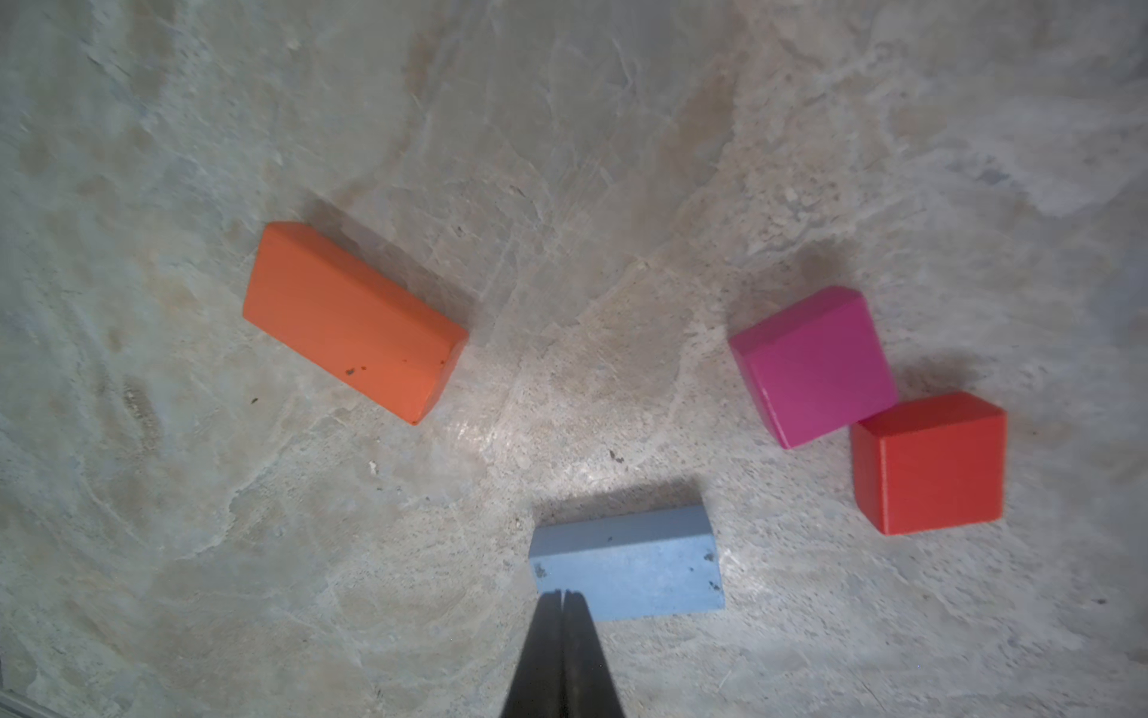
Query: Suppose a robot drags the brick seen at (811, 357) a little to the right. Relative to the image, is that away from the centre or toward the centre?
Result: away from the centre
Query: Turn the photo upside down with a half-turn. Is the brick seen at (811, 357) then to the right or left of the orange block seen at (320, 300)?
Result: left
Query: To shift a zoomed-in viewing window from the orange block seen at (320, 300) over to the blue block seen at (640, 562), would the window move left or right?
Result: right
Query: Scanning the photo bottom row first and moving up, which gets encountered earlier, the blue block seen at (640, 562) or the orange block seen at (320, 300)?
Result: the blue block
